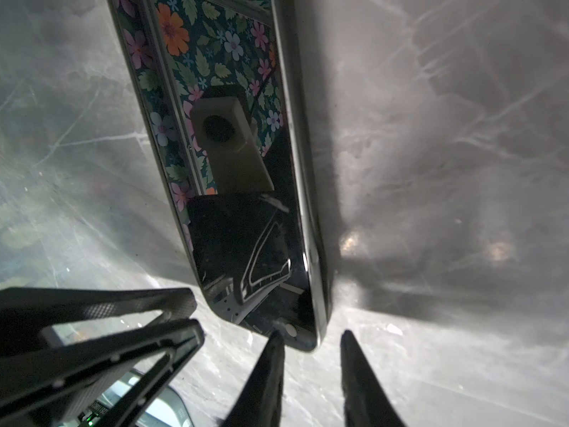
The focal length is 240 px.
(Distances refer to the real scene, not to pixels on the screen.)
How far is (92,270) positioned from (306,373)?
0.194 meters

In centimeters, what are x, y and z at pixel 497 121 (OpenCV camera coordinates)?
(5.7, -2.3, 5.8)

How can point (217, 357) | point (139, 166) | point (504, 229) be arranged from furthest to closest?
point (217, 357), point (139, 166), point (504, 229)

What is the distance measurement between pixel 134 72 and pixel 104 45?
3.0cm

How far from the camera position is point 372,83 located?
2.69 inches

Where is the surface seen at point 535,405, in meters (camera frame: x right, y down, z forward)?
(0.094, 0.068, 0.082)

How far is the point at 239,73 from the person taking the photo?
3.30 inches

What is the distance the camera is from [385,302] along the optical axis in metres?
0.096

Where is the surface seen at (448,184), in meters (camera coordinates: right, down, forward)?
(0.051, -0.008, 0.069)

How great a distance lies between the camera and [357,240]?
0.091 meters

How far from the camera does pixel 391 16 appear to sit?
2.38 inches

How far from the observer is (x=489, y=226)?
68mm

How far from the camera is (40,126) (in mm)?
169

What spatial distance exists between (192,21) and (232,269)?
91 mm

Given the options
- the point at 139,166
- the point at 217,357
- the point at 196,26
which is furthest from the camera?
the point at 217,357

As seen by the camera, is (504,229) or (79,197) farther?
(79,197)

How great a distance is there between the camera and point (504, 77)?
54 millimetres

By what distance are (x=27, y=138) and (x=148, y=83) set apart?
14.8 centimetres

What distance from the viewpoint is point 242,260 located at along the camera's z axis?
10.5 cm

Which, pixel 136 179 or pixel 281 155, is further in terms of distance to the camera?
pixel 136 179

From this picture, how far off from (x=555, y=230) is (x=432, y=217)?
1.24 inches

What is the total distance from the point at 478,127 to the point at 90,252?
10.14 inches
